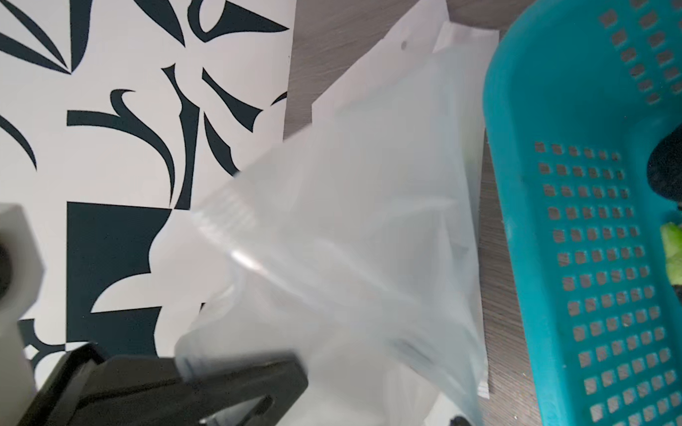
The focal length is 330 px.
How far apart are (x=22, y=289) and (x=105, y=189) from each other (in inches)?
19.01

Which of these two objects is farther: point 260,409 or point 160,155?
point 160,155

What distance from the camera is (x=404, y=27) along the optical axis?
365 millimetres

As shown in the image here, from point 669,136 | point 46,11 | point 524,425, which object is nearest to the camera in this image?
point 669,136

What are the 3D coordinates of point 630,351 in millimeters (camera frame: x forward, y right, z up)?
(146, 140, -62)

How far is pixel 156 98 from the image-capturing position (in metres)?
0.548

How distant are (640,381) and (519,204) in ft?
0.332

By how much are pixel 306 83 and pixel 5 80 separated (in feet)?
1.217

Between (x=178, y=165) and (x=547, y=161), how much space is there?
56.0cm

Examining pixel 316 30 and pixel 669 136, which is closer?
pixel 669 136

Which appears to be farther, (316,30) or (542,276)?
(316,30)

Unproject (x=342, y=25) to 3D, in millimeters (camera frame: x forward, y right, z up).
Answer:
(464, 4, 231)

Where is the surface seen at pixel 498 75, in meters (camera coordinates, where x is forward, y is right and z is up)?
(0.160, 0.076, 0.061)

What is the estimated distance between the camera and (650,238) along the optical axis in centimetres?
17.6

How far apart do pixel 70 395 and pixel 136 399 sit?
3.1cm

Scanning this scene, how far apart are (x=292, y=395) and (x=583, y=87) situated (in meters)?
0.197

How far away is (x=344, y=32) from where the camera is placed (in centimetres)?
45.8

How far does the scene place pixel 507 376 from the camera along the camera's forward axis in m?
0.248

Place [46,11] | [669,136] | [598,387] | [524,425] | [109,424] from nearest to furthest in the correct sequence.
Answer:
[109,424]
[598,387]
[669,136]
[524,425]
[46,11]

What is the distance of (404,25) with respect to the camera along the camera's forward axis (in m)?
0.366

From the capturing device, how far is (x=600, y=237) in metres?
0.159

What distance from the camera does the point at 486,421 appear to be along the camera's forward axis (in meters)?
0.258

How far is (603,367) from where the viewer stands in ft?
0.447
